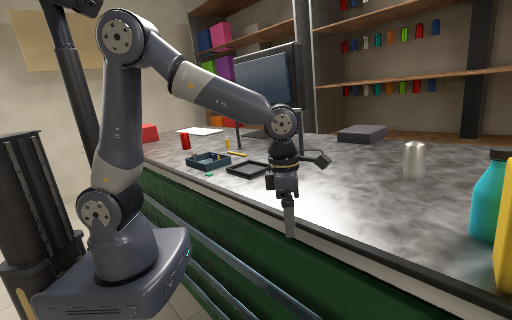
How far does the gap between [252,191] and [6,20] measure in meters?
4.41

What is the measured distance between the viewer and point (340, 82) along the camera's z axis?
3169 mm

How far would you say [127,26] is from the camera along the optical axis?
0.46 m

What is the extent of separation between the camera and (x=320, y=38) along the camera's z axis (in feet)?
9.22

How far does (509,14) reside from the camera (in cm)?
204.4

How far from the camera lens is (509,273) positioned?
368 mm

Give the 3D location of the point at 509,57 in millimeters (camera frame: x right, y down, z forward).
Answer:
(2081, -841, 2107)

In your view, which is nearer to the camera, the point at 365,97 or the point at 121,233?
the point at 121,233

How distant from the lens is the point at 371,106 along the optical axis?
3072 mm

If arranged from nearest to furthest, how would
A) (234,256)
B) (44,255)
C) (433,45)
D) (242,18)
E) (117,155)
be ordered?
(117,155) → (44,255) → (234,256) → (433,45) → (242,18)

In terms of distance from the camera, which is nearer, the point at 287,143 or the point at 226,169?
the point at 287,143

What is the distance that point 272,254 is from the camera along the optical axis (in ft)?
2.65

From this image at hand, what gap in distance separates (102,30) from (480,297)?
0.74 metres

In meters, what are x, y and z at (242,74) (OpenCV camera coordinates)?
(-0.093, -0.590, 1.772)

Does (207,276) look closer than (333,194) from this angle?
No

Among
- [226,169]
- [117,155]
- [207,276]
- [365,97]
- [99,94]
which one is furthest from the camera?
[99,94]

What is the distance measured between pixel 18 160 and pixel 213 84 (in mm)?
483

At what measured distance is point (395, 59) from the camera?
2743mm

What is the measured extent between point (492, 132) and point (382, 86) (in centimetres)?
109.1

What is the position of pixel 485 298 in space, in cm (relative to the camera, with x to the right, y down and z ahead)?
(32.6, 19.7, 36.4)

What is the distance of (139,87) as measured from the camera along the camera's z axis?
557mm

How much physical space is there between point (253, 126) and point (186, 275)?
9.814 ft

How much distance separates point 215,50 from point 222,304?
3769 millimetres
